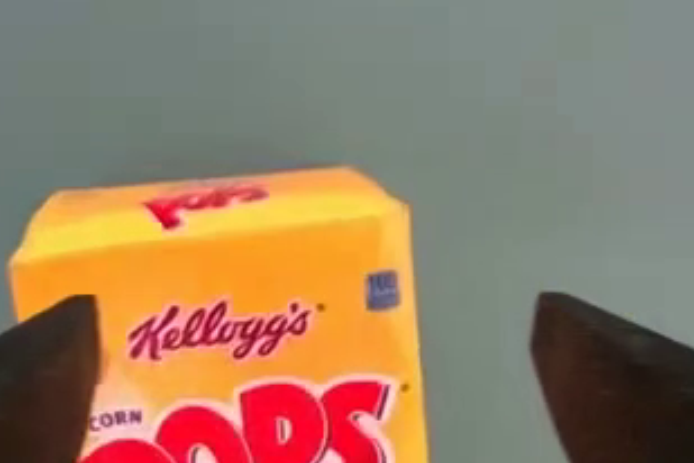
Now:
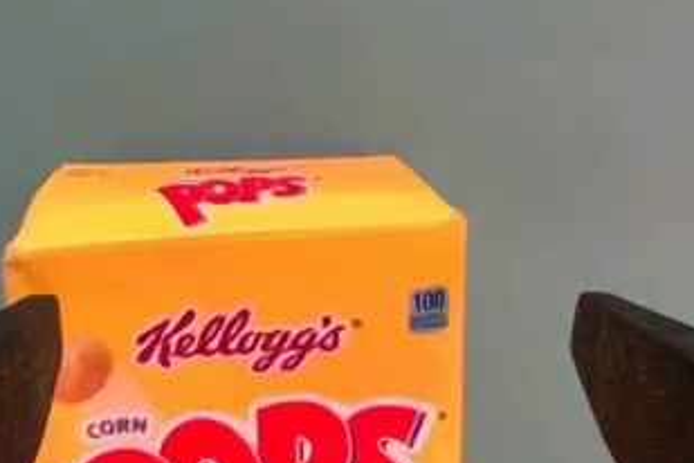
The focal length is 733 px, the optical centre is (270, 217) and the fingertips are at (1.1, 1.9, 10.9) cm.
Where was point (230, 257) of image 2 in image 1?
[206, 255]
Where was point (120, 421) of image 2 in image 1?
[117, 413]
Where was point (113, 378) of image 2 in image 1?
[110, 374]
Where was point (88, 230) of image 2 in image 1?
[82, 239]
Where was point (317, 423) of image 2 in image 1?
[294, 403]
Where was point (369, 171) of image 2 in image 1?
[324, 177]
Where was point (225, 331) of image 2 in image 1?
[206, 323]
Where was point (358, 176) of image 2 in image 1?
[314, 181]
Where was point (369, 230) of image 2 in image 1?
[323, 223]
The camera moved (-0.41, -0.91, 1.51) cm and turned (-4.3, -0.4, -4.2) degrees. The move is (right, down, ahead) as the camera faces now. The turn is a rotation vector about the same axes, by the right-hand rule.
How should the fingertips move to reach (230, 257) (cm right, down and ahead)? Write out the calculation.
Same point in image 1: (206, 255)
Lens distortion: small
Corrected for the turn = (206, 255) rotated by (4.3, 0.4, 4.2) degrees = (211, 195)
Parallax in y = 195 - 257 = -62 px
Pixels from centre = 195 - 217 = -22 px
Depth = (focal length × move down - pixels from centre × move ahead) / parallax = (733 × (-0.91) - (-22) × 1.51) / (-62) = (-667.03 - (-33.22)) / (-62) = -633.81 / (-62) = 10.2 cm
Right of the camera = (x - centre x) × depth / focal length = (230 - 270) × 10.2 / 733 = -0.6 cm
Down from the camera = (y - centre y) × depth / focal length = (257 - 217) × 10.2 / 733 = 0.6 cm
From the fingertips = (right, down, depth) - fingertips = (-0.6, 0.6, 10.2) - (1.1, 1.9, 10.9) = (-1.7, -1.3, -0.7) cm
Between the fingers? maybe
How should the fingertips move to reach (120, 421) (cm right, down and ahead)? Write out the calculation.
Same point in image 1: (117, 413)
Lens distortion: small
Corrected for the turn = (117, 413) rotated by (4.3, 0.4, 4.2) degrees = (113, 344)
Parallax in y = 344 - 421 = -77 px
Pixels from centre = 344 - 217 = 127 px
Depth = (focal length × move down - pixels from centre × move ahead) / parallax = (733 × (-0.91) - 127 × 1.51) / (-77) = (-667.03 - 191.77) / (-77) = -858.8 / (-77) = 11.2 cm
Right of the camera = (x - centre x) × depth / focal length = (120 - 270) × 11.2 / 733 = -2.3 cm
Down from the camera = (y - centre y) × depth / focal length = (421 - 217) × 11.2 / 733 = 3.1 cm
From the fingertips = (right, down, depth) - fingertips = (-2.3, 3.1, 11.2) - (1.1, 1.9, 10.9) = (-3.4, 1.2, 0.3) cm
Between the fingers? maybe
